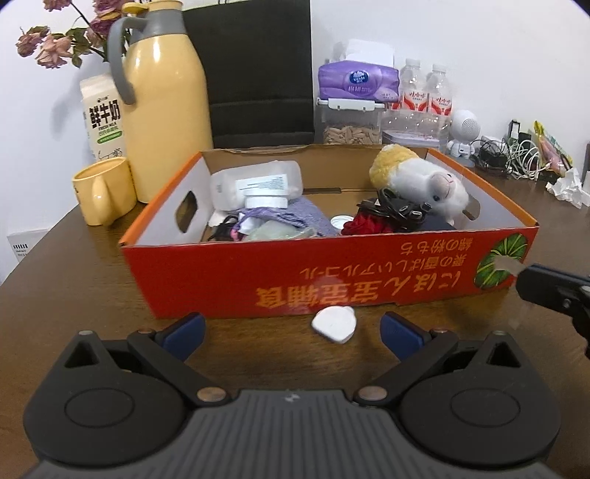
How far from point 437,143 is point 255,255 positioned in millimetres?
466

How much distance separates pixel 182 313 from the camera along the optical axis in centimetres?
19.0

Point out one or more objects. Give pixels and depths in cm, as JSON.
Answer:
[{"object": "yellow thermos", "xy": [166, 111], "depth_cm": 30.8}, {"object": "orange cardboard box", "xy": [258, 273], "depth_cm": 16.7}, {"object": "brown wooden table", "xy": [74, 280], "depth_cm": 23.3}]

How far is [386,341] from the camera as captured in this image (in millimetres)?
129

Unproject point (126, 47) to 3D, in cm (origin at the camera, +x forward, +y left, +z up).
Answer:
(33.4, 30.5, 36.4)

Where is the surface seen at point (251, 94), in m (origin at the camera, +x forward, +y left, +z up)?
(0.425, 0.073, 0.265)

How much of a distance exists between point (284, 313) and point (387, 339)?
84 millimetres

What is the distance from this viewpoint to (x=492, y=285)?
0.196 metres

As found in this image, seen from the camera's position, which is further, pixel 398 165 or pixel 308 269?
pixel 398 165

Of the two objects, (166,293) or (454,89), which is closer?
(166,293)

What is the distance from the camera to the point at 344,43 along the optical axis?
16.44 inches

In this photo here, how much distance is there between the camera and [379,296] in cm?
18.9

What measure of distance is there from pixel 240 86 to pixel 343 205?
0.930 ft

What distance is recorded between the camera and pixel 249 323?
193 millimetres

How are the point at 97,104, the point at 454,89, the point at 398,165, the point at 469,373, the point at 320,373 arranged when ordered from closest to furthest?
the point at 469,373 < the point at 320,373 < the point at 398,165 < the point at 97,104 < the point at 454,89

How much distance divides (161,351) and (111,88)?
50.4 cm

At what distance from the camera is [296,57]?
0.383 meters

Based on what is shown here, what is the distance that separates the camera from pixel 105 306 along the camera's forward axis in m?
0.204
